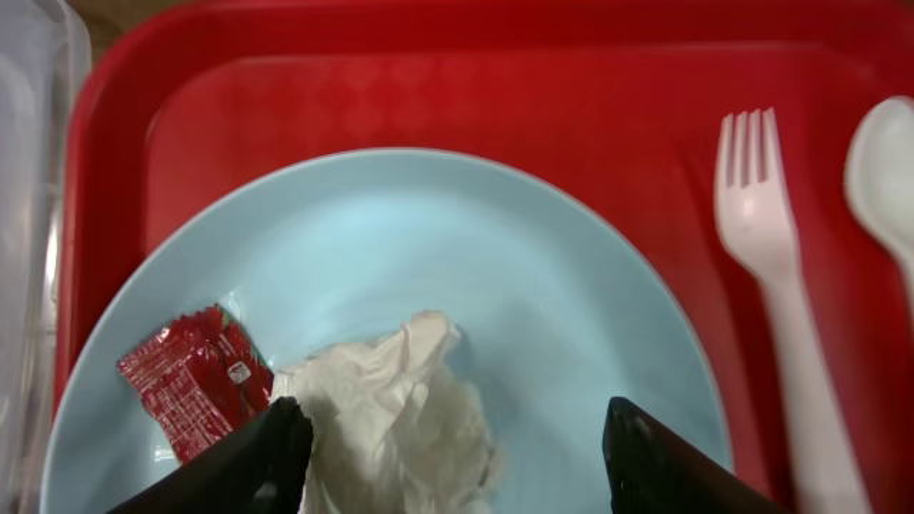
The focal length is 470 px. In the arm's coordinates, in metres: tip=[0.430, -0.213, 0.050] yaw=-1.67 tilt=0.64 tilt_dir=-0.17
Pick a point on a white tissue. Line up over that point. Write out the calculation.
White tissue: at (407, 454)
Spot straight below the gripper: (449, 403)
Offset right in the image: about -0.010 m
Offset up in the image: about -0.010 m
Image right, in the arm's axes = (cos(yaw), sin(yaw)) = (cos(-1.67), sin(-1.67)) = (-0.099, -0.995)
Image up, in the arm's axes = (-sin(yaw), cos(yaw)) = (0.995, -0.099)
Move = offset right * image right + offset up * image up = -0.010 * (-0.099, -0.995) + (-0.010) * (0.995, -0.099) = (-0.009, 0.011) m
Goal = tip + move = (0.430, -0.213) + (-0.009, 0.011) = (0.421, -0.202) m
Length of the move = sqrt((-0.009)^2 + 0.011^2) = 0.014 m
Lined up before the move (within 0.02 m)? 0.014 < 0.02, so yes
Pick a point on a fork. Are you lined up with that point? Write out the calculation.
Fork: at (757, 227)
Spot straight below the gripper: (449, 403)
Offset right in the image: about 0.105 m
Offset up in the image: about 0.056 m
Image right, in the arm's axes = (cos(yaw), sin(yaw)) = (cos(-1.67), sin(-1.67)) = (-0.099, -0.995)
Image up, in the arm's axes = (-sin(yaw), cos(yaw)) = (0.995, -0.099)
Move = offset right * image right + offset up * image up = 0.105 * (-0.099, -0.995) + 0.056 * (0.995, -0.099) = (0.045, -0.110) m
Goal = tip + move = (0.430, -0.213) + (0.045, -0.110) = (0.475, -0.323) m
Length of the move = sqrt(0.045^2 + (-0.110)^2) = 0.119 m
Lined up (within 0.02 m)? 0.119 >= 0.02, so no
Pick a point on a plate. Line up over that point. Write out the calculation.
Plate: at (376, 234)
Spot straight below the gripper: (449, 403)
Offset right in the image: about -0.023 m
Offset up in the image: about 0.051 m
Image right, in the arm's axes = (cos(yaw), sin(yaw)) = (cos(-1.67), sin(-1.67)) = (-0.099, -0.995)
Image up, in the arm's axes = (-sin(yaw), cos(yaw)) = (0.995, -0.099)
Move = offset right * image right + offset up * image up = -0.023 * (-0.099, -0.995) + 0.051 * (0.995, -0.099) = (0.053, 0.018) m
Goal = tip + move = (0.430, -0.213) + (0.053, 0.018) = (0.483, -0.195) m
Length of the move = sqrt(0.053^2 + 0.018^2) = 0.056 m
Lined up before the move (within 0.02 m)? 0.056 >= 0.02, so no
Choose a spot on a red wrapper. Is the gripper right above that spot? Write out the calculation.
Red wrapper: at (197, 373)
Spot straight below the gripper: (449, 403)
Offset right in the image: about -0.072 m
Offset up in the image: about 0.007 m
Image right, in the arm's axes = (cos(yaw), sin(yaw)) = (cos(-1.67), sin(-1.67)) = (-0.099, -0.995)
Image up, in the arm's axes = (-sin(yaw), cos(yaw)) = (0.995, -0.099)
Move = offset right * image right + offset up * image up = -0.072 * (-0.099, -0.995) + 0.007 * (0.995, -0.099) = (0.014, 0.071) m
Goal = tip + move = (0.430, -0.213) + (0.014, 0.071) = (0.444, -0.142) m
Length of the move = sqrt(0.014^2 + 0.071^2) = 0.072 m
Lined up (within 0.02 m)? 0.072 >= 0.02, so no
